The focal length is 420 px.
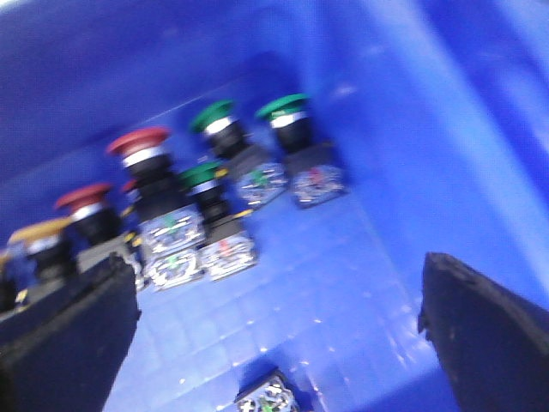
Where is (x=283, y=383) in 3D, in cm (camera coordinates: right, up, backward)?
(0.5, -12.8, -27.6)

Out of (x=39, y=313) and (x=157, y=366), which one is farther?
(x=157, y=366)

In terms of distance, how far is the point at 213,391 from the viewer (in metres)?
0.291

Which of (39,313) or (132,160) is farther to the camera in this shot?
(132,160)

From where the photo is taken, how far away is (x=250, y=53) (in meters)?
0.289

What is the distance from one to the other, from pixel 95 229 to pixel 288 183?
0.428 feet

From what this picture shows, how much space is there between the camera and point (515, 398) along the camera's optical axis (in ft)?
0.243

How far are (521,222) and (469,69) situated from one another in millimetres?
101

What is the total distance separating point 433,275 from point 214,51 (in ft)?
0.687

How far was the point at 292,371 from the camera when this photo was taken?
0.295 meters

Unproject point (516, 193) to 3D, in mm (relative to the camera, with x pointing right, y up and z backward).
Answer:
(88, -2, -155)

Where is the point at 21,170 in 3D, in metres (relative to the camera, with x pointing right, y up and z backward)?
(-0.176, 0.011, -0.294)

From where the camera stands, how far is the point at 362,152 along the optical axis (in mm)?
266

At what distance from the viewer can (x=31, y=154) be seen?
11.01 inches

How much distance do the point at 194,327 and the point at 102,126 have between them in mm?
153

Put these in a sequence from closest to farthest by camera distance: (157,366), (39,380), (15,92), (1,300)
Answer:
(39,380) → (15,92) → (1,300) → (157,366)

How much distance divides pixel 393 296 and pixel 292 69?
180mm

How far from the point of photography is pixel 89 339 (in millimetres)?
84

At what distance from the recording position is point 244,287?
0.994 ft

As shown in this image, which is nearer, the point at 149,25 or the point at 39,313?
the point at 39,313

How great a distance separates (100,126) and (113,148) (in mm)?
46

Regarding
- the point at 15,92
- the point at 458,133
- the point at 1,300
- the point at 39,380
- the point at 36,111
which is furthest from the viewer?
the point at 1,300

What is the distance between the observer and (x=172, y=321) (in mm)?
298
